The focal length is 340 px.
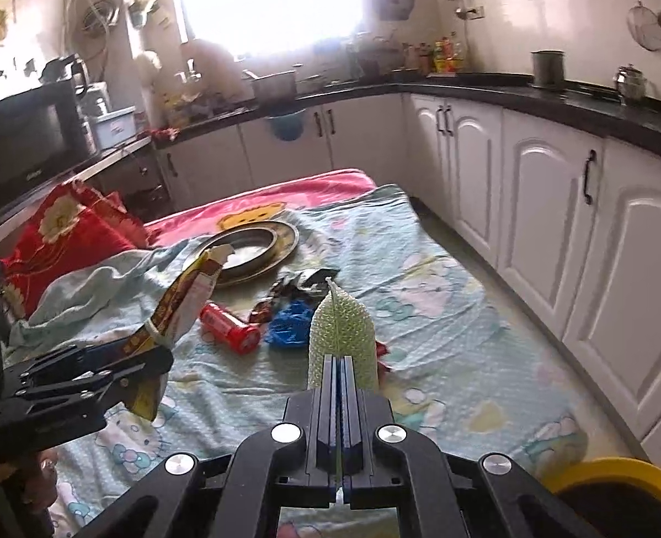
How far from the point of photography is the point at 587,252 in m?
0.639

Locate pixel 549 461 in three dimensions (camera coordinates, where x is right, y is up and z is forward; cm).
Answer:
(17.5, -15.2, 19.5)

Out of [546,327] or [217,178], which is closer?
[546,327]

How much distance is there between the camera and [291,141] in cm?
156.3

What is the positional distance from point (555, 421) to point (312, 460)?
0.258m

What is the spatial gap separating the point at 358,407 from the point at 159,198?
1506mm

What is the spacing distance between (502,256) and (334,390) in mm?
1126

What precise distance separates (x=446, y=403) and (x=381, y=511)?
0.364ft

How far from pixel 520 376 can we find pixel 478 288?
4.96 inches

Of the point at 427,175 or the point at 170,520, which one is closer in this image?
the point at 170,520

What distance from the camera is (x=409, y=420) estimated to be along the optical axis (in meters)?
0.258

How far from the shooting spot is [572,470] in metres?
0.206

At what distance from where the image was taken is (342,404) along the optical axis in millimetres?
95

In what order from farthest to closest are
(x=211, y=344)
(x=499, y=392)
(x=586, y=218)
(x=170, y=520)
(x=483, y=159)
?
(x=483, y=159) > (x=586, y=218) > (x=211, y=344) > (x=499, y=392) > (x=170, y=520)

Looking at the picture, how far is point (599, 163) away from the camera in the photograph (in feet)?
1.729

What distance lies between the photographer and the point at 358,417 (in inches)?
3.45

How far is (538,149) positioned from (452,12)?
60.98 inches

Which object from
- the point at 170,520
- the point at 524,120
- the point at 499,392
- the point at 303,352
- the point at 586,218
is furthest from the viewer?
the point at 524,120

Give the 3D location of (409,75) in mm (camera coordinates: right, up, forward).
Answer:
(442, 1111, 1674)

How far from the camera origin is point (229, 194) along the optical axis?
1639mm

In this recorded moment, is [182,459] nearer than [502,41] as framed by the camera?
Yes

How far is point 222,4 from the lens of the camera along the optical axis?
1575 millimetres

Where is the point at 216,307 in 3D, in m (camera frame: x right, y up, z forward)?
(-0.140, -0.046, 0.395)
